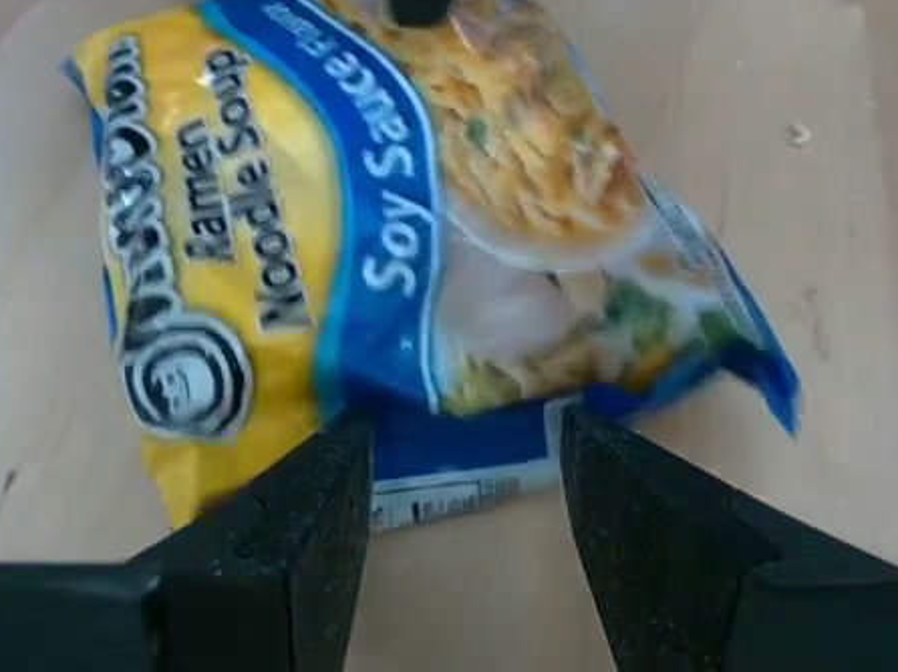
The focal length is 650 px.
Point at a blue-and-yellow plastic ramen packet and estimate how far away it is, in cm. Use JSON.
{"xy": [401, 246], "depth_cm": 10.9}
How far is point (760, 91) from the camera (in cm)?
16.6
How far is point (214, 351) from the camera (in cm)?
10.2
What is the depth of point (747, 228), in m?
0.144
